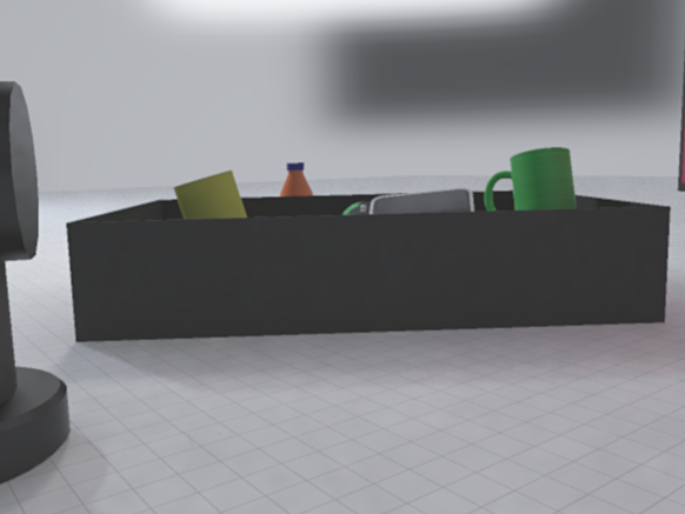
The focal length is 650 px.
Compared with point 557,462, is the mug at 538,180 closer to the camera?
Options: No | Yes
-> No
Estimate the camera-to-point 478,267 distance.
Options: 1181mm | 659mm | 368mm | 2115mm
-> 659mm
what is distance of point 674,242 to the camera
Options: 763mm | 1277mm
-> 1277mm
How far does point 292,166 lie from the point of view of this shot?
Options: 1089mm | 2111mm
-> 1089mm
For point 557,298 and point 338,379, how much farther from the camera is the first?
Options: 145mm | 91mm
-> 145mm
